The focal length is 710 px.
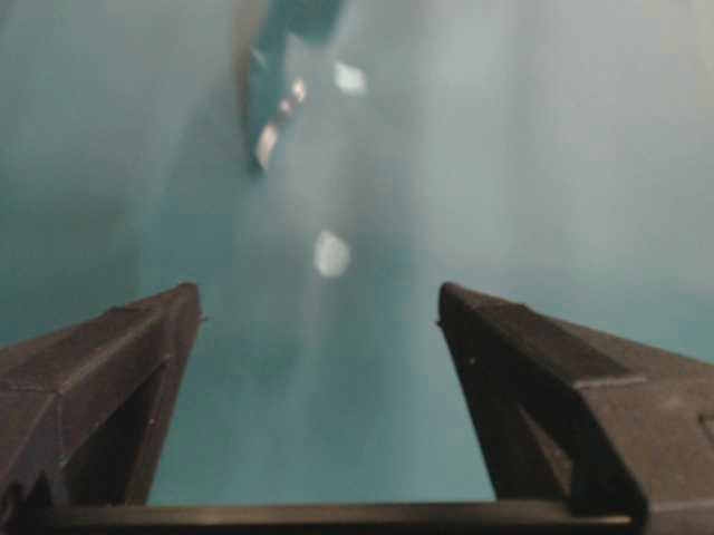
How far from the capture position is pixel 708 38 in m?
0.385

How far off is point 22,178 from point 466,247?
0.571 ft

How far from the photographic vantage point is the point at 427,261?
28.1 cm

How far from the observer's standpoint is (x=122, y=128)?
28.6cm

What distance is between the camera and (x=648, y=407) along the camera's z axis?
0.262ft

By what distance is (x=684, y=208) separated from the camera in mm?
319

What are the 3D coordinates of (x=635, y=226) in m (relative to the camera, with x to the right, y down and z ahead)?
(0.127, -0.016, 0.309)

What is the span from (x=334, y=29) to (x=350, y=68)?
0.081 feet

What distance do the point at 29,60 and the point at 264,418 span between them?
0.594ft

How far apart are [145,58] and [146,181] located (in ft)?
0.210

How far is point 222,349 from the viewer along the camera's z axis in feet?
0.824

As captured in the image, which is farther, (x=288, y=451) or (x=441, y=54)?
(x=441, y=54)

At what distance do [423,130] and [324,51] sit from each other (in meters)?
0.060

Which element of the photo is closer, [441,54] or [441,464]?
[441,464]

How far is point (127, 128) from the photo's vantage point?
0.940 feet

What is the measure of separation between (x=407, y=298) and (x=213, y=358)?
0.252ft

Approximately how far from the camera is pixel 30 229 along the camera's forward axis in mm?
259

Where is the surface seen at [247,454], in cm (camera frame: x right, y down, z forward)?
(-3.2, 6.4, 23.8)

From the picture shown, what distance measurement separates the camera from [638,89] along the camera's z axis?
0.353m

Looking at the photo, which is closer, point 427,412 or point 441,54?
point 427,412

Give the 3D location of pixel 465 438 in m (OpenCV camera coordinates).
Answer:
(0.043, 0.063, 0.253)
